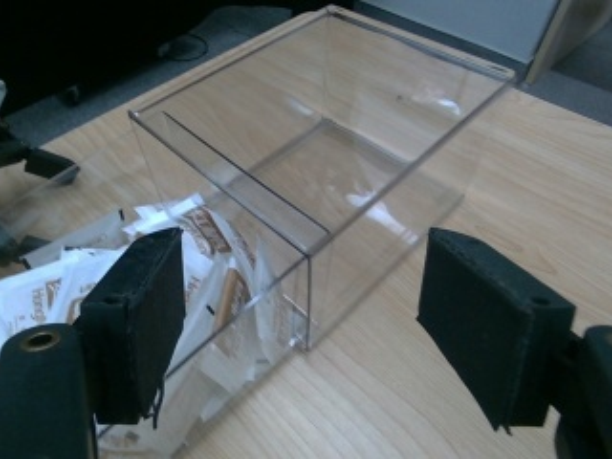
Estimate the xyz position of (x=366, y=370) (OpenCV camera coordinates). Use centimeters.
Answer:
(3.7, 8.8, 26.4)

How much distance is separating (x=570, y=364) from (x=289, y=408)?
0.205 m

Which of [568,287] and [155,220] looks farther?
[568,287]

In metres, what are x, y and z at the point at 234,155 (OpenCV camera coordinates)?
(-0.061, -0.062, 0.347)

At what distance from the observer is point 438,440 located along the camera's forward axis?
0.240 m

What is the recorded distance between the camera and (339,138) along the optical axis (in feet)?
1.312

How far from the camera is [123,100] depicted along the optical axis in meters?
1.492

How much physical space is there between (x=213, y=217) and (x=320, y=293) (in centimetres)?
8.8

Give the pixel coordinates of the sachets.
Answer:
[54,278]

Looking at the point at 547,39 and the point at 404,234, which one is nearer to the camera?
the point at 404,234

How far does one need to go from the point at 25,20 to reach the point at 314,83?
4.355ft

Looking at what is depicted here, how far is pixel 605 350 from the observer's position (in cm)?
6.6

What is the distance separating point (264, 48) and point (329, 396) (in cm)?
24.3

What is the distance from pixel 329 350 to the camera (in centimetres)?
27.1

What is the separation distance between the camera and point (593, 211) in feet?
1.133

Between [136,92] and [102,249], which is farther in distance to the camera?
[136,92]

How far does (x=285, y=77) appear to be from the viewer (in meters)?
0.338

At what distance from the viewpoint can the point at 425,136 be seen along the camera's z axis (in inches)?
13.70

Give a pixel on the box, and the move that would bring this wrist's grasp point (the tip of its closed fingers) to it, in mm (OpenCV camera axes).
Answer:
(322,144), offset (16, -87, 282)
